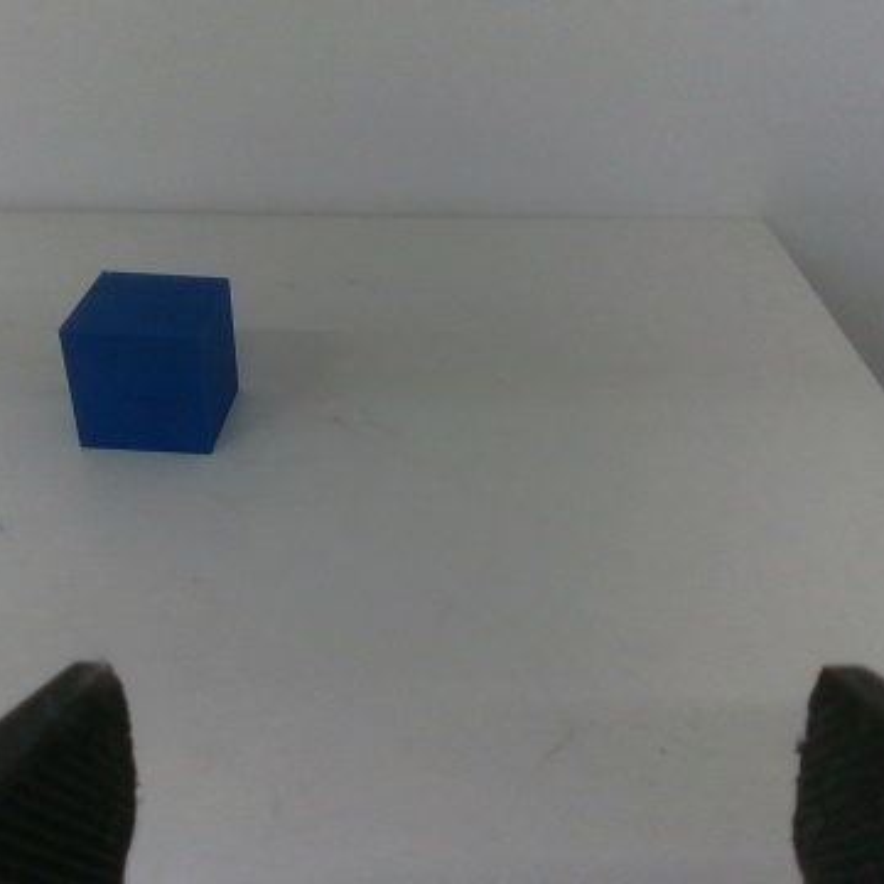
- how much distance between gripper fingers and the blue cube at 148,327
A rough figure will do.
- 31 centimetres
